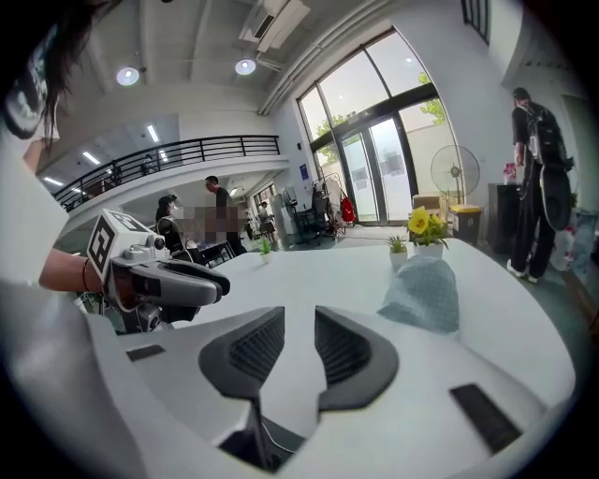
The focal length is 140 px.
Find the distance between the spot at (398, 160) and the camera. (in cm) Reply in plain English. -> From where the picture was taken, the spot at (398, 160) is about 236.7 cm away.
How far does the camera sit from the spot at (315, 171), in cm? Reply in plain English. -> The spot at (315, 171) sits 408.1 cm from the camera.
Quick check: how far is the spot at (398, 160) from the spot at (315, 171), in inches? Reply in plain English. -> Straight-line distance, the spot at (398, 160) to the spot at (315, 171): 92.2 in.
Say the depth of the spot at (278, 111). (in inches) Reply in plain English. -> The spot at (278, 111) appears at a camera distance of 156.7 in.
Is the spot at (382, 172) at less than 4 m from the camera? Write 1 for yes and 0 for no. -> 1
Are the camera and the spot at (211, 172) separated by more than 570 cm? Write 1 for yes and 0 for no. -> 0
